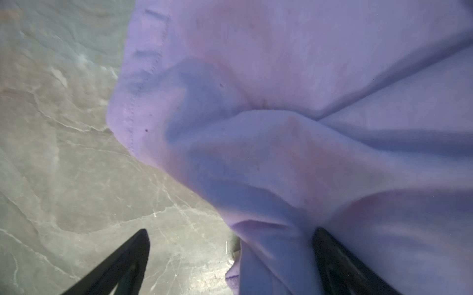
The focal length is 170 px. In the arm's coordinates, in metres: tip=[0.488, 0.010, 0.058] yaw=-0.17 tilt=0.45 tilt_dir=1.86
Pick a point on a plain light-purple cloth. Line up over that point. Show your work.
Plain light-purple cloth: pixel (307, 102)
Where the gripper would land: (233, 225)
Offset right in the picture ≈ 0.046 m
Offset up in the picture ≈ 0.074 m
Picture right, in the arm's axes = (cos(yaw), sin(yaw)) = (cos(-0.17), sin(-0.17)) = (0.986, -0.169)
Picture up, in the arm's axes = (-sin(yaw), cos(yaw)) = (0.169, 0.986)
Move = offset right × picture right + offset up × picture up = 0.046 × (0.986, -0.169) + 0.074 × (0.169, 0.986) = (0.058, 0.065) m
Goal = tip + move = (0.488, 0.010) + (0.058, 0.065) = (0.546, 0.075) m
Distance to move = √(0.058² + 0.065²) = 0.087 m
Lined up before moving (within 0.02 m)? 0.087 ≥ 0.02, so no
